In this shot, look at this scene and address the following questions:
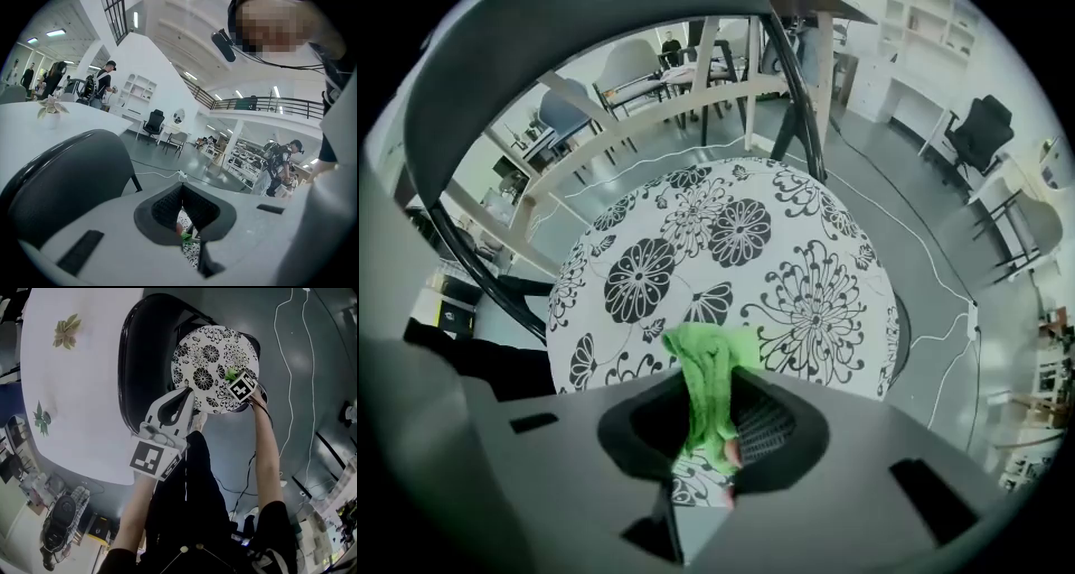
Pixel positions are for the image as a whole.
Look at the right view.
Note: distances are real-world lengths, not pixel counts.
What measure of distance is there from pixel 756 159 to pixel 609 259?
238mm

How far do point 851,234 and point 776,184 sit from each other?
0.346 feet

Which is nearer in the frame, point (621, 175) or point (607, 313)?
point (607, 313)

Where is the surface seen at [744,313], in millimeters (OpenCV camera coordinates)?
(25, 26, 153)

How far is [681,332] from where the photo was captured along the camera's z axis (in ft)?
0.32

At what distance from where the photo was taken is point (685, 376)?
88 mm

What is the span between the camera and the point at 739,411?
0.09 meters

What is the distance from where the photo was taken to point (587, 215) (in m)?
0.87

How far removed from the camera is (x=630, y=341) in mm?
156

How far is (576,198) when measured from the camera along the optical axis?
3.163 feet

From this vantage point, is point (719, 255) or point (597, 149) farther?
point (597, 149)

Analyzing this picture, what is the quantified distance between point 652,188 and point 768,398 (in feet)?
0.89

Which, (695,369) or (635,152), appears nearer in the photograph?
(695,369)

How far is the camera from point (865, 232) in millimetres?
593

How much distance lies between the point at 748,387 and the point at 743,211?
174mm

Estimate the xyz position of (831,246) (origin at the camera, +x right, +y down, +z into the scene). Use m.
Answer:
(0.117, -0.040, 0.151)

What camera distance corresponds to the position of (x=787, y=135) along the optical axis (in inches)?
7.29

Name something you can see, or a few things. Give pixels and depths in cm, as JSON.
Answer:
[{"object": "green cloth", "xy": [711, 383], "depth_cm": 9.1}]
